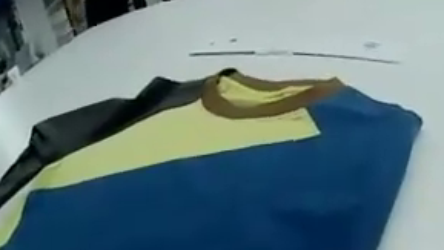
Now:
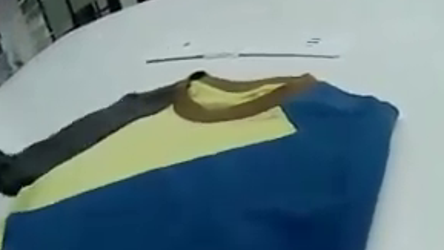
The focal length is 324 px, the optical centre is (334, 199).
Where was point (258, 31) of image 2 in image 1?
[292, 31]
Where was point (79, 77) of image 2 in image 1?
[104, 67]
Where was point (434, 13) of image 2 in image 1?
out of view
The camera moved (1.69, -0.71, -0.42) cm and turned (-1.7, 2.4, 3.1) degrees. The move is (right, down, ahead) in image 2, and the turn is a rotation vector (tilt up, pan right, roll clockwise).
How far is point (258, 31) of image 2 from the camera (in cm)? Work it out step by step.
In image 1: (292, 31)
Lens distortion: too large to triangulate
Depth: about 38.9 cm
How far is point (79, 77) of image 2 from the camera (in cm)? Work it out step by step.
In image 1: (104, 67)
Lens distortion: too large to triangulate
Depth: about 44.0 cm
